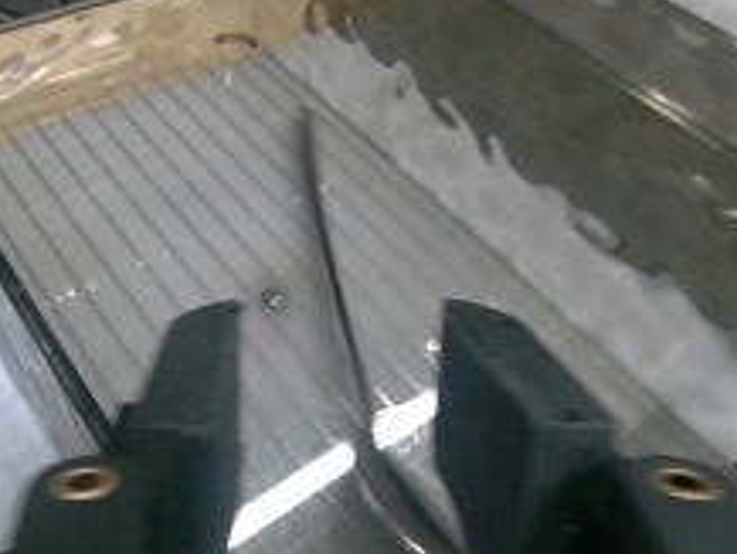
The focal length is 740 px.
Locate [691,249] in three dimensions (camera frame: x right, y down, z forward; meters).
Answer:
(0.082, -0.007, 0.201)

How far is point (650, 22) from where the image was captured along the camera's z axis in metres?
0.225

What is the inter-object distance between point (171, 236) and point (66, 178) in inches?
1.77

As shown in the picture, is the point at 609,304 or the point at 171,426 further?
the point at 609,304

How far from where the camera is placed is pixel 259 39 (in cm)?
30.6

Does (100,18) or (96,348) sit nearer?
(96,348)

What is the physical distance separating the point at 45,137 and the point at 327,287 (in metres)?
0.117

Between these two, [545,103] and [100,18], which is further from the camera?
[100,18]

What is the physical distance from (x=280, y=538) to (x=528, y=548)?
0.109 m

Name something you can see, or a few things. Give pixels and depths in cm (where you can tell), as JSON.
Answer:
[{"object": "slim dark metal spoon", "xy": [337, 300], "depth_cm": 22.6}, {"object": "clear smoky plastic bin", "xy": [606, 113]}]

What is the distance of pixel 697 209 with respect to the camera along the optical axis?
19.5 centimetres

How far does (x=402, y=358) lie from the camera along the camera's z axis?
0.217m

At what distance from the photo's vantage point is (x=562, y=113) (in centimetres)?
21.5

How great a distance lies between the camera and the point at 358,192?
0.848ft

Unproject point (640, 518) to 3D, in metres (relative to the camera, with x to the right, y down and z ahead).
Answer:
(0.024, 0.021, 0.067)

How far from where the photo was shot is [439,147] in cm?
25.8

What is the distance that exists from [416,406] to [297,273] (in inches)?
2.22

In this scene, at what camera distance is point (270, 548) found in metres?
0.174
